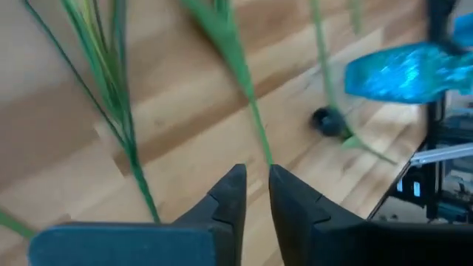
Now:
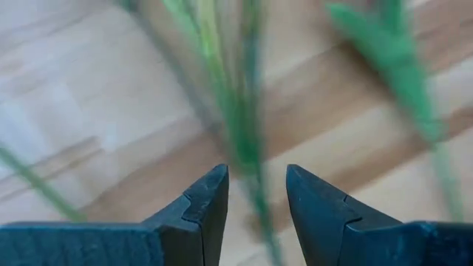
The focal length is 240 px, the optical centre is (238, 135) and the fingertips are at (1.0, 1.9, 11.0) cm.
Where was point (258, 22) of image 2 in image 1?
out of view
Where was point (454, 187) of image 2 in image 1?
[265, 130]
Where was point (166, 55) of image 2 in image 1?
out of view
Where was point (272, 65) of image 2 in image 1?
[133, 24]
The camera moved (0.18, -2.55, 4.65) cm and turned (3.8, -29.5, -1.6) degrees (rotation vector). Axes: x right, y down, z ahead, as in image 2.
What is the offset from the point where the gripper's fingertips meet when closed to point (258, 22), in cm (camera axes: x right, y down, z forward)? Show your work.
Match in image 1: out of view, so can't triangulate
Estimated depth ~ 13.6 cm
Right of the camera = (x - centre x) * depth / focal length = (258 - 238) * 13.6 / 240 = 1.1 cm
Down from the camera = (y - centre y) * depth / focal length = (22 - 135) * 13.6 / 240 = -6.4 cm
Offset = (right, down, depth) - fingertips = (1.1, -6.4, 13.6) - (1.0, 1.9, 11.0) = (0.1, -8.3, 2.6) cm
Is that point where the fingertips would close? no
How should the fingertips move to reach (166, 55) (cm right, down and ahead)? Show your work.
Match in image 1: out of view, so can't triangulate
Estimated depth ~ 13.1 cm
Right of the camera = (x - centre x) * depth / focal length = (166 - 238) * 13.1 / 240 = -3.9 cm
Down from the camera = (y - centre y) * depth / focal length = (55 - 135) * 13.1 / 240 = -4.4 cm
Offset = (right, down, depth) - fingertips = (-3.9, -4.4, 13.1) - (1.0, 1.9, 11.0) = (-4.9, -6.3, 2.1) cm
Is that point where the fingertips would close? no
